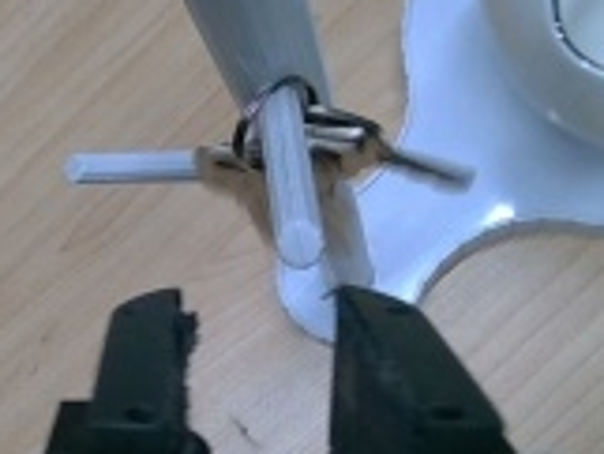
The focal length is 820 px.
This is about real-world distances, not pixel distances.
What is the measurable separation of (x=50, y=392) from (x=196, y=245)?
0.092 metres

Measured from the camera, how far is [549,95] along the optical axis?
285 millimetres

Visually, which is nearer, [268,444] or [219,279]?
[268,444]

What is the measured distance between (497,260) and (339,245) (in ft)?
0.313

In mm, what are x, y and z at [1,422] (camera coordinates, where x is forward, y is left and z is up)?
(344, 134, -87)

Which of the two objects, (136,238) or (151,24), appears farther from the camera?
(151,24)

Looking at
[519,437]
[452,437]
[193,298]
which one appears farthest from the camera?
[193,298]

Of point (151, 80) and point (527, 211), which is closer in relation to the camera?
point (527, 211)

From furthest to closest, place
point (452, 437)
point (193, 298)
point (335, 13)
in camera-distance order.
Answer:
point (335, 13) → point (193, 298) → point (452, 437)

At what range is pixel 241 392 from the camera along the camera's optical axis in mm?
334

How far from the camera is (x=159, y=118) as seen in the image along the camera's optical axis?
37.5cm

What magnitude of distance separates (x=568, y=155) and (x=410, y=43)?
0.078 m

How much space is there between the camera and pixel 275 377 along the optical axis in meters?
0.334

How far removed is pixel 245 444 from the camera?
32.8 cm

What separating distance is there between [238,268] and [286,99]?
0.638 feet

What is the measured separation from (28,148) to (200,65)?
0.091 metres

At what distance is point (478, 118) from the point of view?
13.44 inches

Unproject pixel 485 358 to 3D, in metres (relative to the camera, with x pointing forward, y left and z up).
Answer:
(0.326, -0.070, -0.051)

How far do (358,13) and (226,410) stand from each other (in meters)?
0.182

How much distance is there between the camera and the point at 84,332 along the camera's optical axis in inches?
13.81

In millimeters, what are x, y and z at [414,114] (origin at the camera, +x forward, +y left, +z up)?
(346, -44, 45)

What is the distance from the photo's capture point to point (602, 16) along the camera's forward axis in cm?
34.1

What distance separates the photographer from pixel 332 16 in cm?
37.6
